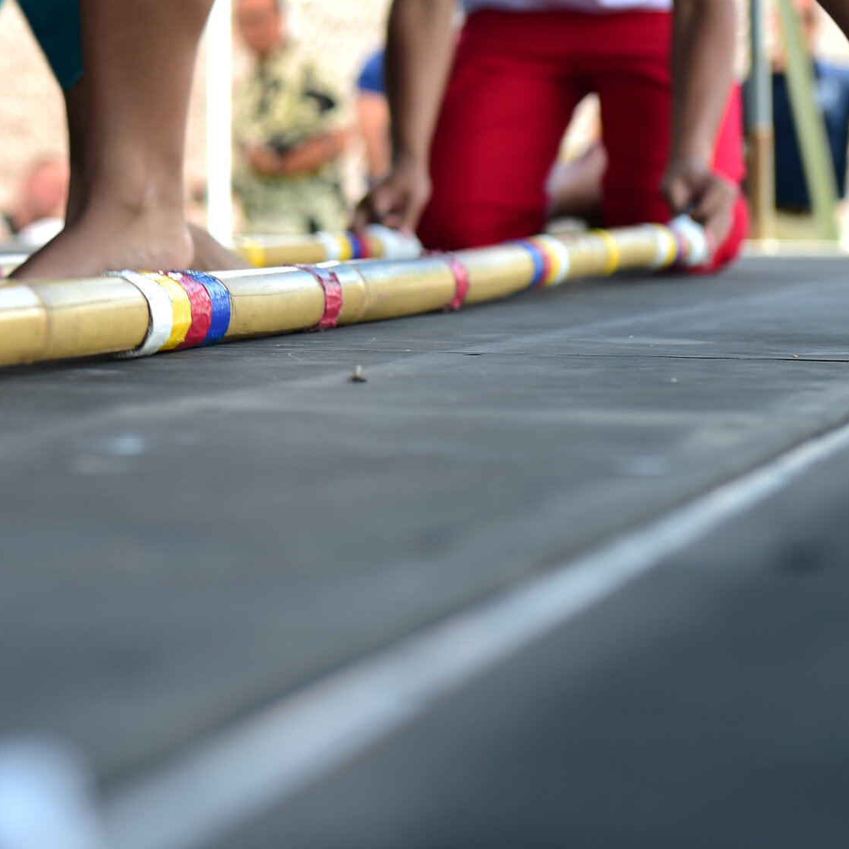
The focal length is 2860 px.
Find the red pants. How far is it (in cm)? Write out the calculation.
Pixel: (537, 114)
Opposite edges: (434, 141), (740, 102)
Size in pixels = sqrt((740 - 434)^2 + (141 - 102)^2) = 308 px
Actual size: about 46.4 cm
Depth = focal length * actual size / size in pixels = 2860 * 46.4 / 308 = 430.9 cm
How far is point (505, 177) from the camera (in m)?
4.288
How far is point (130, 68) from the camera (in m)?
2.962
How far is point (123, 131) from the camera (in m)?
2.956
